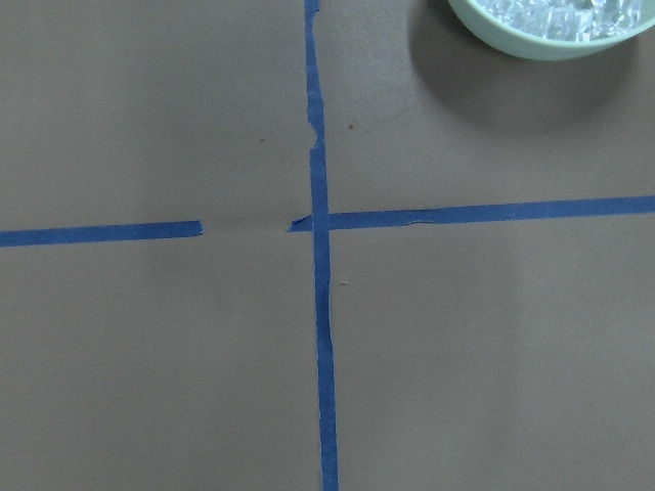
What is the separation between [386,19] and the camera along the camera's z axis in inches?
11.55

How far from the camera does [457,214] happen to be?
283mm

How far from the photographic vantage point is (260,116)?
292 millimetres

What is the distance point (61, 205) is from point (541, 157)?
295mm

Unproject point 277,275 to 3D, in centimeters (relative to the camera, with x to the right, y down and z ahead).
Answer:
(-3.1, 1.9, 28.5)

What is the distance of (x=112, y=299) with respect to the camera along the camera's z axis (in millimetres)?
288

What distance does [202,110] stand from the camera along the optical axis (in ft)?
0.964

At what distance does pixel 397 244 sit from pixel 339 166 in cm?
5.9

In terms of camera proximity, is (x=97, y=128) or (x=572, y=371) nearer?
(x=572, y=371)

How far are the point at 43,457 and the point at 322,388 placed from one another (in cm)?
17.4

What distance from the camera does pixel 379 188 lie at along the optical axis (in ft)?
0.939

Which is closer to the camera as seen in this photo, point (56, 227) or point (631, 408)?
point (631, 408)

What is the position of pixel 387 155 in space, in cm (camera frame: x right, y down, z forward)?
(3.6, -5.3, 28.7)

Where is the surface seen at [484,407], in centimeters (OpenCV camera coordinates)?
(9.0, 9.5, 27.5)

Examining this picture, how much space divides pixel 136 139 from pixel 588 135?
0.276m

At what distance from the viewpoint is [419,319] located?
0.918ft

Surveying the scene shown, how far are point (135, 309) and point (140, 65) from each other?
0.152 metres

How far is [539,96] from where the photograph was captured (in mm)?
286

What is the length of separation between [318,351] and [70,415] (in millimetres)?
155

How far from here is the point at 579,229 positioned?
0.280 meters
